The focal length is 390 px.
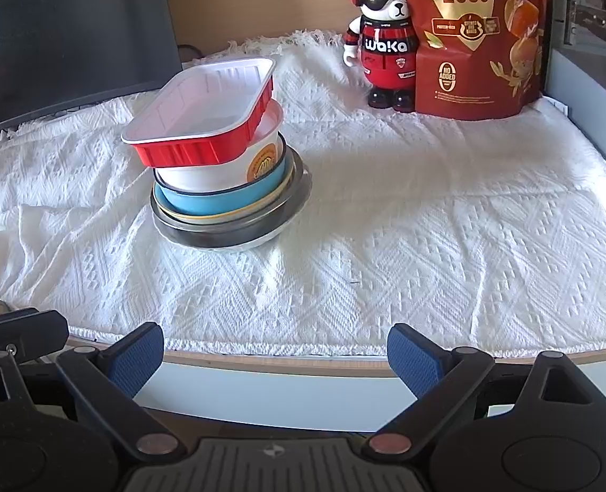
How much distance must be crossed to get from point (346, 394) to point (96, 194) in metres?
0.436

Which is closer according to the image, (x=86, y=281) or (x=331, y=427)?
(x=331, y=427)

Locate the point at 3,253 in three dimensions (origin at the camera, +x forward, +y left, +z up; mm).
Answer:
(461, 439, -15)

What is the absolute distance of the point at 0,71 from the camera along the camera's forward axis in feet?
1.922

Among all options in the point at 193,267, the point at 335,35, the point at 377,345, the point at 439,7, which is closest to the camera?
the point at 377,345

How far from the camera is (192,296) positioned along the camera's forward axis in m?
0.384

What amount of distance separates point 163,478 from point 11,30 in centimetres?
86.2

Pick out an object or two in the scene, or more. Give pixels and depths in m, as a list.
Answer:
- red quail-egg bag (471, 9): 0.449 m
- dark monitor (42, 20): 0.524 m
- white cloth (402, 237): 0.411 m
- white bowl (217, 179): 0.352 m

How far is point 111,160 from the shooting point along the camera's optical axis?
1.748 ft

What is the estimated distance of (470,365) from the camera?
84mm

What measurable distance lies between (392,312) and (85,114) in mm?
610

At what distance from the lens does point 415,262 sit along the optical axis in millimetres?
383

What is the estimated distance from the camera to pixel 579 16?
466 millimetres

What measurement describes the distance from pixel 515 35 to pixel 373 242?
0.418 metres

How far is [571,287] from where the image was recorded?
0.328 metres

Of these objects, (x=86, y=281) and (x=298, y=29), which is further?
(x=298, y=29)

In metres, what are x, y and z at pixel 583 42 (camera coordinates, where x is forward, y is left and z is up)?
(0.495, -0.506, 0.349)

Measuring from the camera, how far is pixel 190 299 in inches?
15.01
